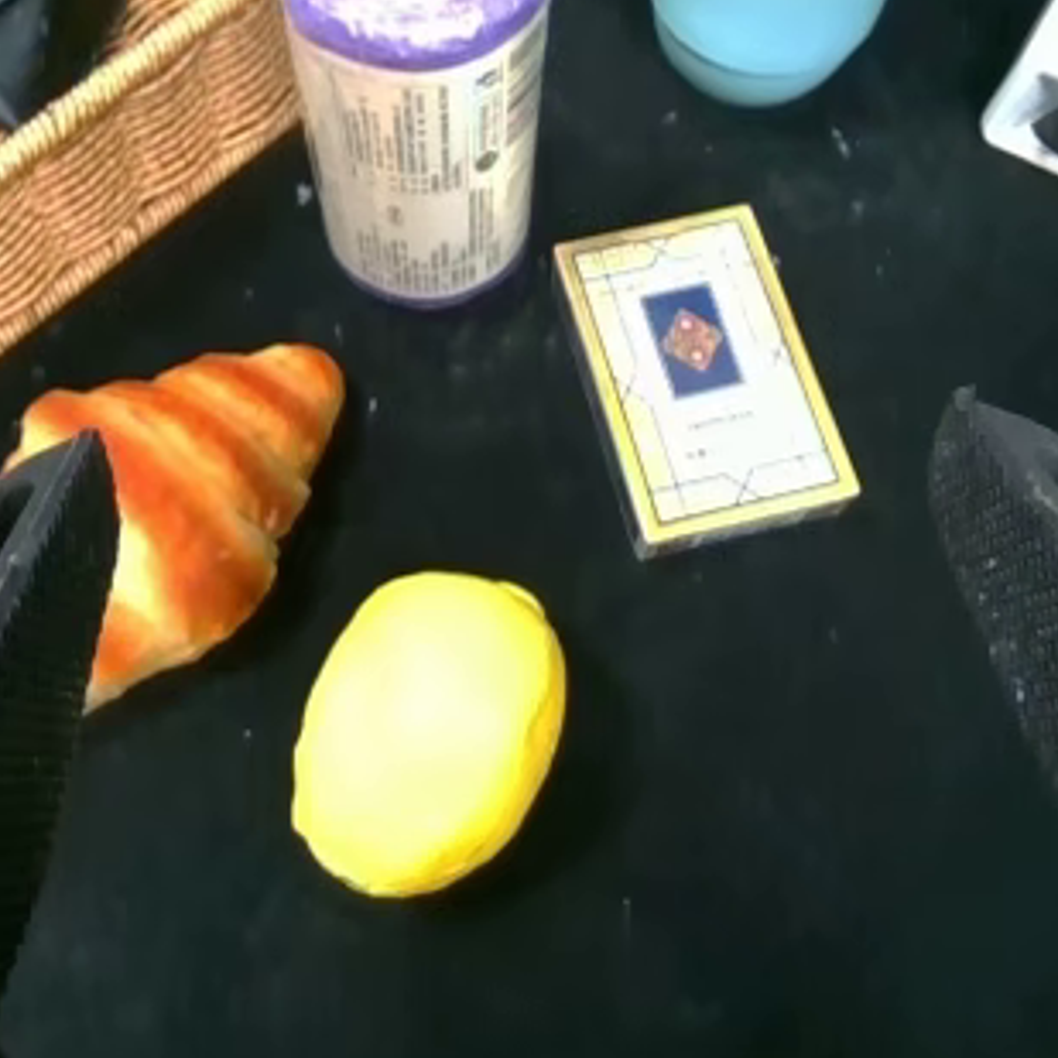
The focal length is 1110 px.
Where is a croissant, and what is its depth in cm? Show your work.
Position in the image: (217, 429)
Edges: (160, 378), (244, 621)
Apparent size = sqrt((244 - 160)^2 + (621 - 378)^2) = 257 px
Real size: about 6.9 cm
Distance = focal length * real size / apparent size = 1110 * 6.9 / 257 = 29.8 cm
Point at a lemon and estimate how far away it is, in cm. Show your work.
Position in the image: (429, 737)
Edges: (383, 894), (472, 581)
Apparent size = sqrt((472 - 383)^2 + (894 - 581)^2) = 325 px
Real size: about 7.4 cm
Distance = focal length * real size / apparent size = 1110 * 7.4 / 325 = 25.3 cm
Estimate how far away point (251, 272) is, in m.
0.355
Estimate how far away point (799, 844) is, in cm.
28.5
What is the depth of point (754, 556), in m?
0.314
